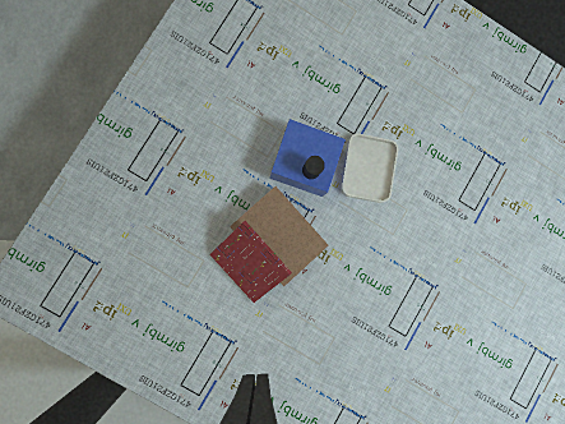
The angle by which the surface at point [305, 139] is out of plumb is 90°.
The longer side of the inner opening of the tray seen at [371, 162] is 9.3 cm.
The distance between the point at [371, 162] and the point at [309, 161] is 13.2 cm.
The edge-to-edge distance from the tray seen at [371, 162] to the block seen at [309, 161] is 1.4 cm.
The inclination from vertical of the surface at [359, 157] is 90°.
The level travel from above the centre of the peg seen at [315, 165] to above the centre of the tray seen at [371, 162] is 9.9 cm.
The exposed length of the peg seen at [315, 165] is 2.9 cm.
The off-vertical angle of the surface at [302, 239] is 90°.
